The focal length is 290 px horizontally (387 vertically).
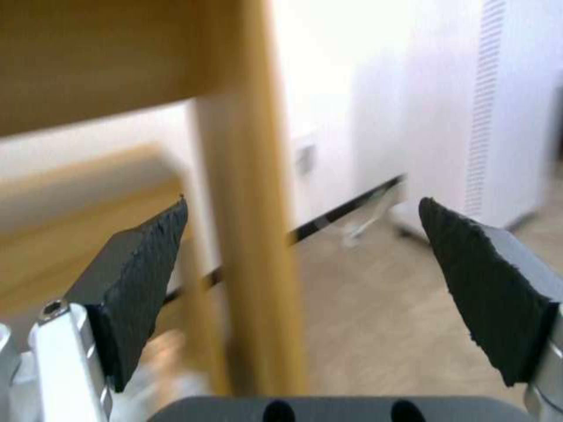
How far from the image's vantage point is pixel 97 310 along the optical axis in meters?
0.072

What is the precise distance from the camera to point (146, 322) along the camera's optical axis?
0.091 m

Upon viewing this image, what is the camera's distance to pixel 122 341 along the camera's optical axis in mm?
79

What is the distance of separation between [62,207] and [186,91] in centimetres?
24.2

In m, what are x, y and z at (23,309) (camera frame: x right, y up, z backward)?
(-0.351, -0.101, -0.387)

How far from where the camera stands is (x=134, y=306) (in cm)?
8.4

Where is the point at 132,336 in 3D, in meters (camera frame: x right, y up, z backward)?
(-0.044, -0.028, -0.083)

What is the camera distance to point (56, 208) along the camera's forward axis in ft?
1.363

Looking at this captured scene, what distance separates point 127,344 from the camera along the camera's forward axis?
0.265ft

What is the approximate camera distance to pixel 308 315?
0.997 m

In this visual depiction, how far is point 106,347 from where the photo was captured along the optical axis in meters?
0.075

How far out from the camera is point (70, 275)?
1.363ft

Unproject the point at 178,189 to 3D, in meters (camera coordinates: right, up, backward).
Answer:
(-0.168, 0.027, -0.468)
